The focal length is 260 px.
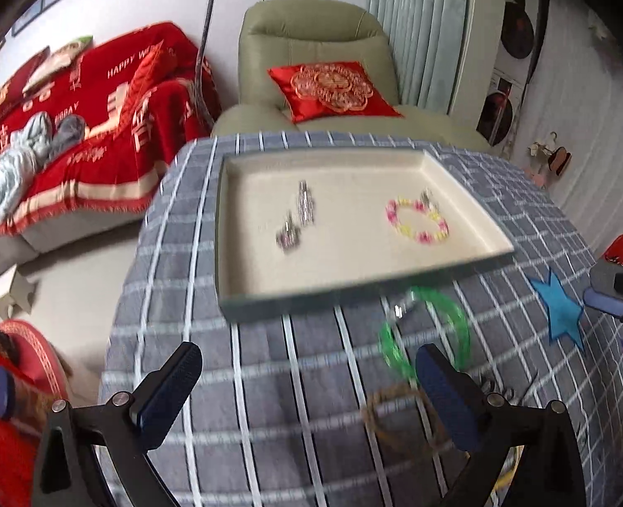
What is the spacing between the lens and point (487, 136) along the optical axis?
1.297 meters

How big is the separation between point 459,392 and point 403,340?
113mm

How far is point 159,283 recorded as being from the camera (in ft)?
0.642

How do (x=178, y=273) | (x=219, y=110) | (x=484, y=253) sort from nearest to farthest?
(x=178, y=273), (x=484, y=253), (x=219, y=110)

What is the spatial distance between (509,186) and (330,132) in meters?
0.371

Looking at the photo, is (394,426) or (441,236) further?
(441,236)

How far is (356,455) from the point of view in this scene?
0.392 ft

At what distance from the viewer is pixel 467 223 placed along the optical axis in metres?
0.280

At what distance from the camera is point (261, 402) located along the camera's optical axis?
0.142m

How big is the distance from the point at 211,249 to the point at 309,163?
17.3 cm

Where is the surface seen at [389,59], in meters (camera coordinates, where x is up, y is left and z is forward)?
(1.034, -0.410, 1.025)

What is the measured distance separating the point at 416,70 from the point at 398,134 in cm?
68.5

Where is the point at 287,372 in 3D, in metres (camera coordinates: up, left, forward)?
(-0.078, 0.016, 0.157)

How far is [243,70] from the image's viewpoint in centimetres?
91.3

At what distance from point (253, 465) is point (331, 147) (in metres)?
0.343

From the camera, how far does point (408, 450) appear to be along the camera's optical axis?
0.120 meters

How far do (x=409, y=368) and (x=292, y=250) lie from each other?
0.137 meters

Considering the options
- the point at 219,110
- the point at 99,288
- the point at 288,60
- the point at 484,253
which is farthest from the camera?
the point at 219,110

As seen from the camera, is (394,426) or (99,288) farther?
(99,288)

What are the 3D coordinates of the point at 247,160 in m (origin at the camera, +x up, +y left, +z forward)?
(0.116, 0.079, 0.299)

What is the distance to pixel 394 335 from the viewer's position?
0.586 ft

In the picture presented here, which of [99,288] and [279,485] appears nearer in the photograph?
[279,485]

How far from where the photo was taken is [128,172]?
674 millimetres
